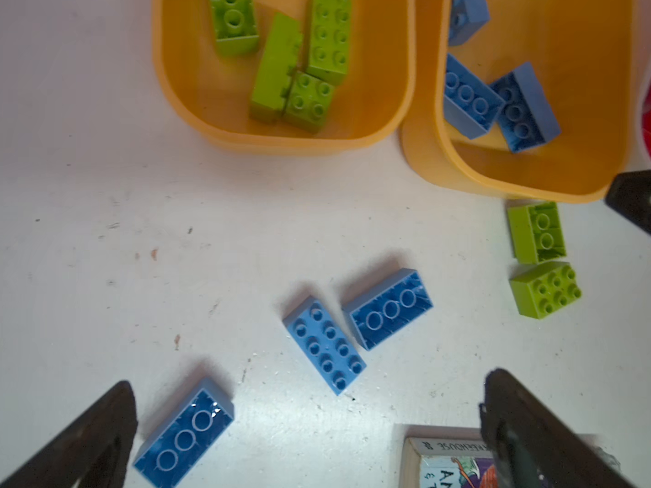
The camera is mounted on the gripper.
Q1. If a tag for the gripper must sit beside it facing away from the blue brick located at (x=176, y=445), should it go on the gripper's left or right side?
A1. right

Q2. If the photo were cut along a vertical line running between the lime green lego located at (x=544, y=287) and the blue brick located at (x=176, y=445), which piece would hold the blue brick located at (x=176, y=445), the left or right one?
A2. left

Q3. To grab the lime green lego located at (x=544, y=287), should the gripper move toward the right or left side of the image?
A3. right

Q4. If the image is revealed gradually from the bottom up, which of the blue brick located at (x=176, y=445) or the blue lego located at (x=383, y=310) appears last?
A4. the blue lego

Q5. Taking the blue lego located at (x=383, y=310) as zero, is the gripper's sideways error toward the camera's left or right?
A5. left

